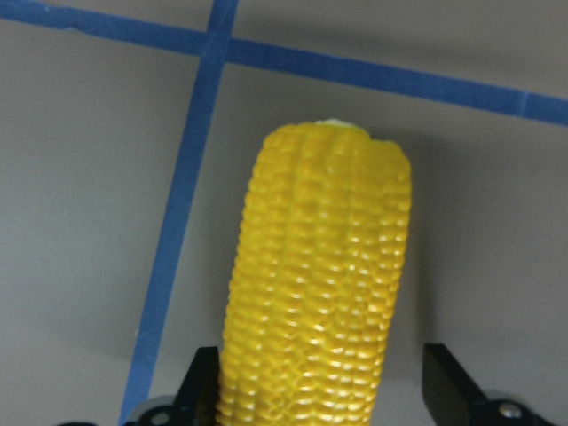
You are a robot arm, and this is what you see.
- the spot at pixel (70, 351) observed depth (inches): 6.6
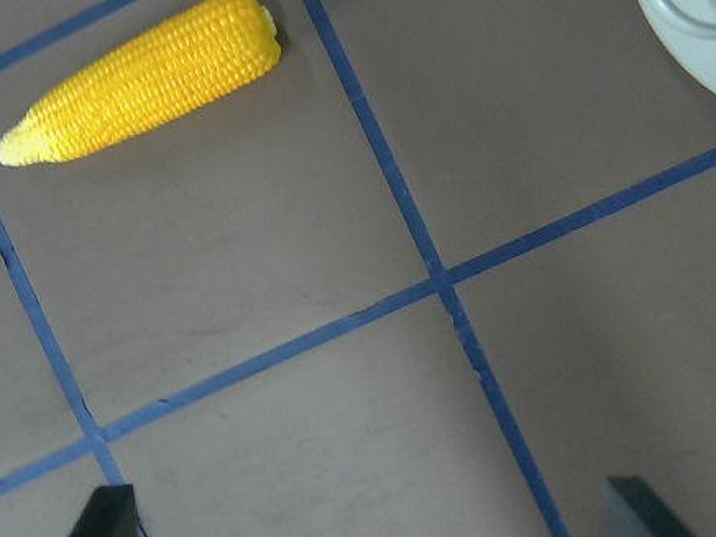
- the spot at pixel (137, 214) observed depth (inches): 18.2
